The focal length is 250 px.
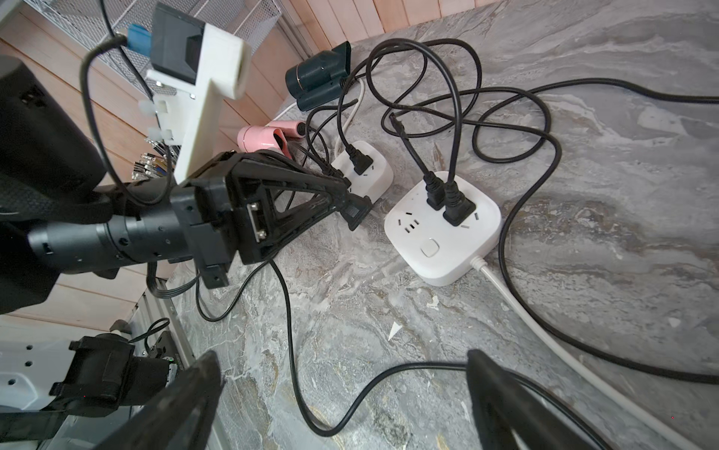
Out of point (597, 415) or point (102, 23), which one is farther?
point (102, 23)

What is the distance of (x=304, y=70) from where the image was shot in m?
0.557

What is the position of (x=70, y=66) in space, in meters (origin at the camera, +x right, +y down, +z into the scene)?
(-0.518, -0.273, 0.472)

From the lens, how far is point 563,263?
0.213m

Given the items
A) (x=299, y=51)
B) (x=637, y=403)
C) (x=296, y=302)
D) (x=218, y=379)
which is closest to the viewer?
(x=218, y=379)

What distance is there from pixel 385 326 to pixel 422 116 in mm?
288

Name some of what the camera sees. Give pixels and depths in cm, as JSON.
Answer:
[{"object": "plug", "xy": [355, 212], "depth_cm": 21.3}]

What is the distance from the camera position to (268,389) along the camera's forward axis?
321 millimetres

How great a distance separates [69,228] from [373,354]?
26.6 centimetres

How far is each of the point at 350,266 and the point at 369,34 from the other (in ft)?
1.815

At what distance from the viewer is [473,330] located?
228 millimetres

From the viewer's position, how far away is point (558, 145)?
9.60 inches

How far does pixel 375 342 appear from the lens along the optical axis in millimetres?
272

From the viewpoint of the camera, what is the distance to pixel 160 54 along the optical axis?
13.9 centimetres

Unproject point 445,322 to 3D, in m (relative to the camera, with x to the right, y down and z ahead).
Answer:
(0.098, 0.091, 0.243)

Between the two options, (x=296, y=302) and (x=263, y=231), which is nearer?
(x=263, y=231)

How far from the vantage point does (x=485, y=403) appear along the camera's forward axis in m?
0.086

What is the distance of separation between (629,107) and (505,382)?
30.8 centimetres
